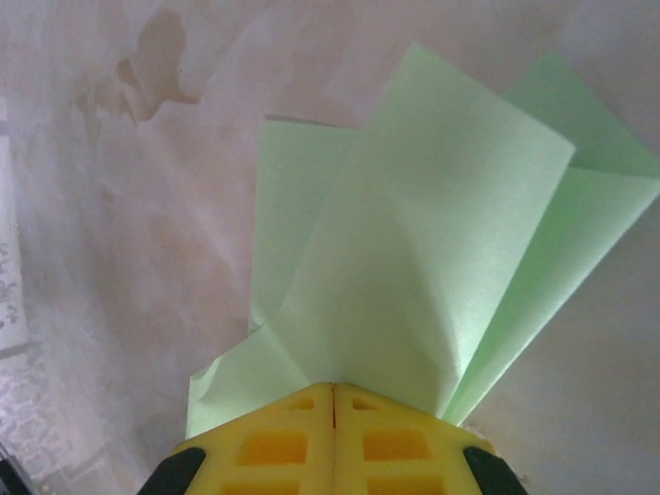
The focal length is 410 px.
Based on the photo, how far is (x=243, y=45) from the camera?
95mm

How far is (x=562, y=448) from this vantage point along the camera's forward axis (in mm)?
66

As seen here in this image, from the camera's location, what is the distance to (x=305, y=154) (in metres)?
0.088

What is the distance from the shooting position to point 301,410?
7.7 centimetres

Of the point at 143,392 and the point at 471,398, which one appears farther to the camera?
the point at 143,392

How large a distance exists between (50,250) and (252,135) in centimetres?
16.6

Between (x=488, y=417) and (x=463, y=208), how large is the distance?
0.038 metres

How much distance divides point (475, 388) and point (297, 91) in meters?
0.069

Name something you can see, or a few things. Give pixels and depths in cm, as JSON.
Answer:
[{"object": "folded green paper", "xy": [414, 257], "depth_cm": 7.5}]

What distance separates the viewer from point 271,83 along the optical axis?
9.1 cm

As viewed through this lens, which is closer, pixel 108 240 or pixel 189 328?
pixel 189 328

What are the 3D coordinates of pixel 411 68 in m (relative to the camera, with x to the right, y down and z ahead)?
(0.014, -0.032, 0.070)

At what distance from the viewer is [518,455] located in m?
0.071

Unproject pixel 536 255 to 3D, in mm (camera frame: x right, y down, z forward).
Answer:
(32, 1, 63)

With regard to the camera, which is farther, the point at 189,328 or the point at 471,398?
the point at 189,328

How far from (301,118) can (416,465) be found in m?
0.069

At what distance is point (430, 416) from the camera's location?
74 mm

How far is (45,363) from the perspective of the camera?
24.7 cm
